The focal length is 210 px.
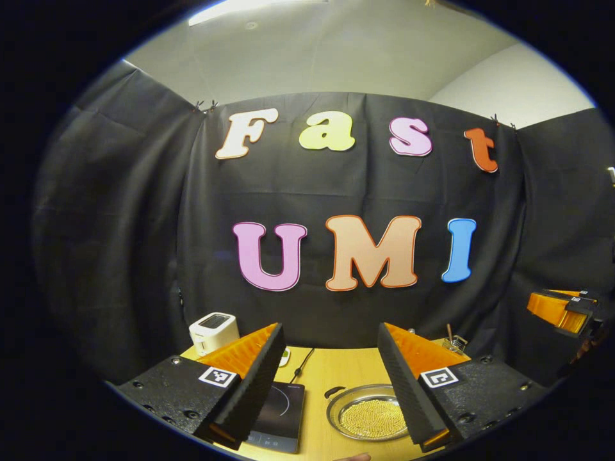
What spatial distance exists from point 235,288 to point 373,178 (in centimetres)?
73.2

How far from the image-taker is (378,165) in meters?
0.690

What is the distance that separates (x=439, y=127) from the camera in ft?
2.085

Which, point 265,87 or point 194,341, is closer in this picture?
point 194,341

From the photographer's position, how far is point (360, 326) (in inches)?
27.15

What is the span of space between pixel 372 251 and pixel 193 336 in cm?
73.6

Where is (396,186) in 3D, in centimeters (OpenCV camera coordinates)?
(31.5, -18.2, 67.2)

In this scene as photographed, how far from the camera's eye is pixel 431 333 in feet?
2.120

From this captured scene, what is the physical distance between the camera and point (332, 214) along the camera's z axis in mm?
712

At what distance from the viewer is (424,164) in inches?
25.62

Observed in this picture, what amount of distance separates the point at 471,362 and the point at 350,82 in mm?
2021

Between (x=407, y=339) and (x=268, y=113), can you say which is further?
(x=268, y=113)

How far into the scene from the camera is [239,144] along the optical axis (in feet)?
2.675

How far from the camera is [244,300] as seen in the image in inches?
30.64

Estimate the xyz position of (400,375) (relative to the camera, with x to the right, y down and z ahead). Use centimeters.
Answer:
(4.5, 8.7, 7.3)

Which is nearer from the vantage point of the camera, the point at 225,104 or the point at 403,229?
the point at 403,229

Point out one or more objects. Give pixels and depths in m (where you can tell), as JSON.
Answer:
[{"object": "cable", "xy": [298, 369]}, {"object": "black induction cooktop", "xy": [278, 413]}, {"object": "wooden table", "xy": [332, 371], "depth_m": 0.558}, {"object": "pot", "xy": [371, 416]}]

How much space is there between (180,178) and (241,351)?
1.005m
